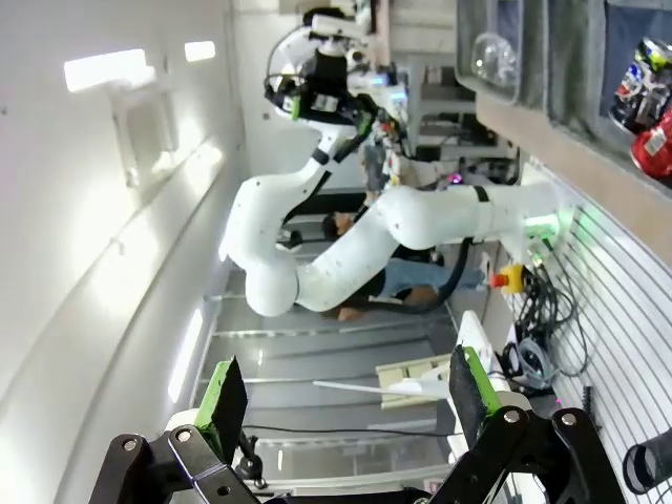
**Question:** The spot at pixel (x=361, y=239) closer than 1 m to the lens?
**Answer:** yes

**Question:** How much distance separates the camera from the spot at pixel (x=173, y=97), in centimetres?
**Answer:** roughly 293 cm

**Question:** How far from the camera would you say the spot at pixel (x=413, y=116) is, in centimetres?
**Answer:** roughly 194 cm

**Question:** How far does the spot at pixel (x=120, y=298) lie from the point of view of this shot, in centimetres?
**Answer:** roughly 216 cm

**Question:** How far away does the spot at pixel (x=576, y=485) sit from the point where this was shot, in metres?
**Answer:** roughly 0.07 m

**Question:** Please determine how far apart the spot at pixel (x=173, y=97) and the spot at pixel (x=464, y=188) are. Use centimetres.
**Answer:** roughly 300 cm

